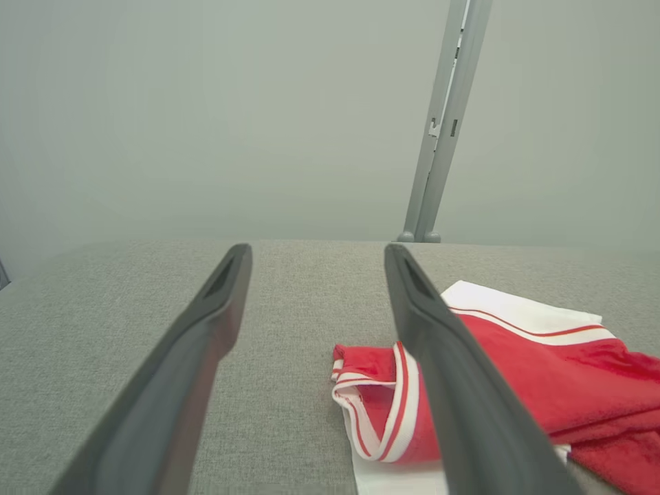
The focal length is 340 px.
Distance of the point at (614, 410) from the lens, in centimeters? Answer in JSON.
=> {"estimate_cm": 21.9}
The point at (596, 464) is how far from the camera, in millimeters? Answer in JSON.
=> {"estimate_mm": 222}
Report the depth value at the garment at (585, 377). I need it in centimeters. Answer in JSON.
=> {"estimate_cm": 25.0}
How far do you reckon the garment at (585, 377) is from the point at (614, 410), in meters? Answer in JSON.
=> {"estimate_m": 0.033}
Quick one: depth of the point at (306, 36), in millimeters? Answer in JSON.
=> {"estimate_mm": 581}
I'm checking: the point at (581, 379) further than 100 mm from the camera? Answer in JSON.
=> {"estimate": true}
